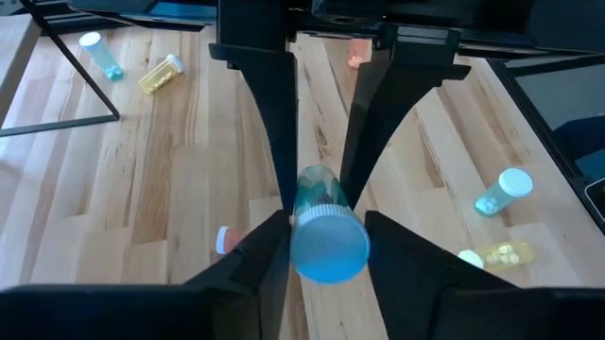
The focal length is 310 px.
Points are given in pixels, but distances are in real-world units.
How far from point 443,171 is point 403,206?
0.225ft

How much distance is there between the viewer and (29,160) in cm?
37.1

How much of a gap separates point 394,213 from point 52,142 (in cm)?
42.8

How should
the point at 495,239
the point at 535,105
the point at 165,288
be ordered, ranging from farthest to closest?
the point at 535,105 > the point at 495,239 > the point at 165,288

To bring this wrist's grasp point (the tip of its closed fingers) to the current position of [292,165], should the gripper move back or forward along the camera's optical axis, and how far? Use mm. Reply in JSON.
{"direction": "forward", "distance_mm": 18}

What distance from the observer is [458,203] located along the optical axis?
332mm

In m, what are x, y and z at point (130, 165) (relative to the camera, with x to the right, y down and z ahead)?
(-0.208, -0.008, 0.364)

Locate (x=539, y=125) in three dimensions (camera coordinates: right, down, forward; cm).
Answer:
(29.4, -6.0, 38.0)

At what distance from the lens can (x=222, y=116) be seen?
1.308 feet

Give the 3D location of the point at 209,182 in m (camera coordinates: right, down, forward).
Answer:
(-0.109, 0.011, 0.350)

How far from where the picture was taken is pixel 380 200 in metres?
0.335

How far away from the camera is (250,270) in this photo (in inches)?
2.50

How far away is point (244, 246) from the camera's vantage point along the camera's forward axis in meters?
0.075

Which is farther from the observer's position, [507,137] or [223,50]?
[507,137]

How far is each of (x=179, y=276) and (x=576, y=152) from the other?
0.466m

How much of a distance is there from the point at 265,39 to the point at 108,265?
0.998 feet

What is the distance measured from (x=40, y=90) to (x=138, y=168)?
0.221 metres

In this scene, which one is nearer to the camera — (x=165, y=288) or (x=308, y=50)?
(x=165, y=288)

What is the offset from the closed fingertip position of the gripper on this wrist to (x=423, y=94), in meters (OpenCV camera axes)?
(0.038, -0.051, 0.014)

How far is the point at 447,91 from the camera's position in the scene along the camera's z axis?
0.413 metres

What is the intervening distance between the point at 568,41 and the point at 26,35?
37.7 cm

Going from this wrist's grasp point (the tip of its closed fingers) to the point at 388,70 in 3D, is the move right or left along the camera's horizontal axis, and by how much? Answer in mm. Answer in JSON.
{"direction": "right", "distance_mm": 22}

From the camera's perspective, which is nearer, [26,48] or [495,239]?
[26,48]

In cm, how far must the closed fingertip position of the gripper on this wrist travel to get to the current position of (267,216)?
22.7

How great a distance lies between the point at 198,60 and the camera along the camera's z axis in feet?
1.483

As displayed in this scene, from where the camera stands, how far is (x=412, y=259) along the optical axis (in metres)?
0.071

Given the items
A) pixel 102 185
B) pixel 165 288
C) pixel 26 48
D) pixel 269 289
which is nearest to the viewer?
pixel 165 288
